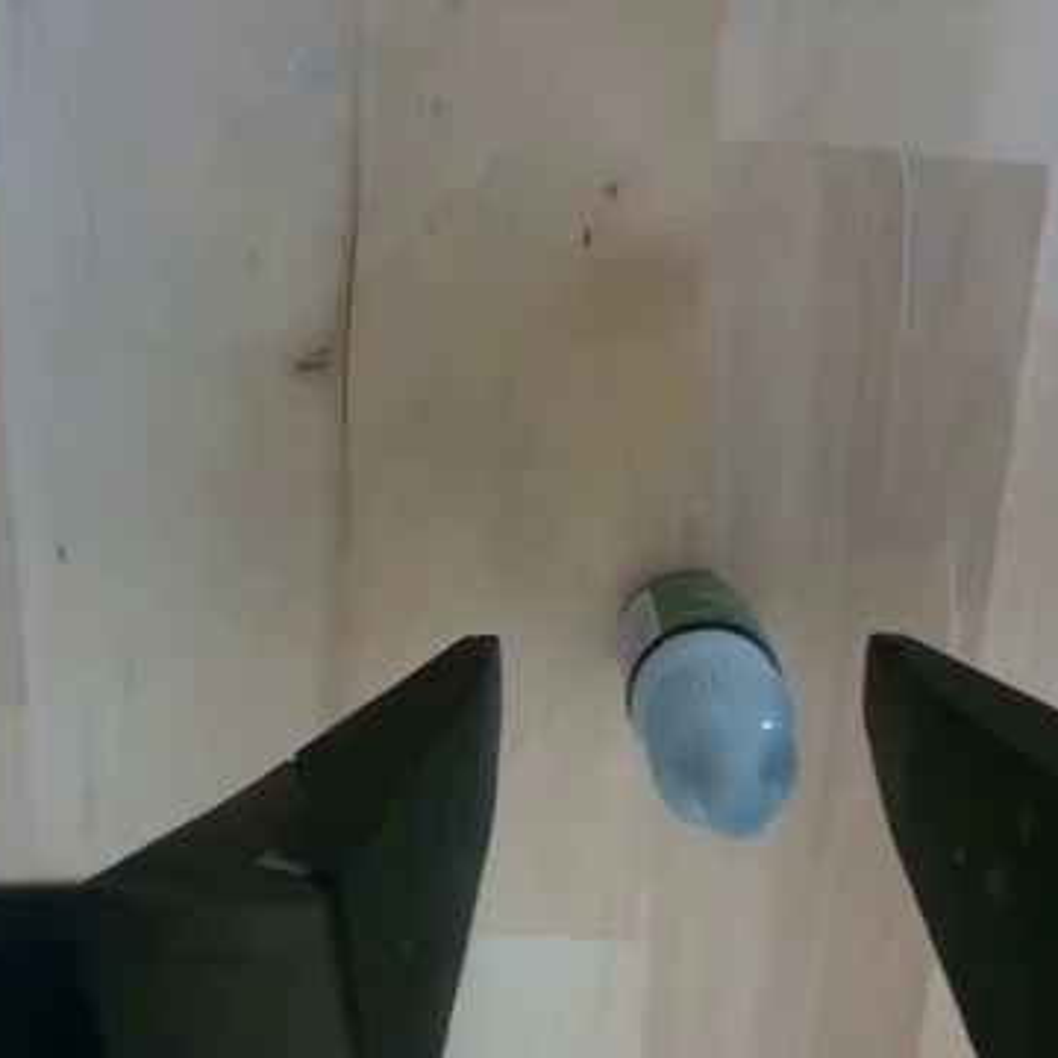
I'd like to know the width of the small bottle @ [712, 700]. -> roughly 17 millimeters
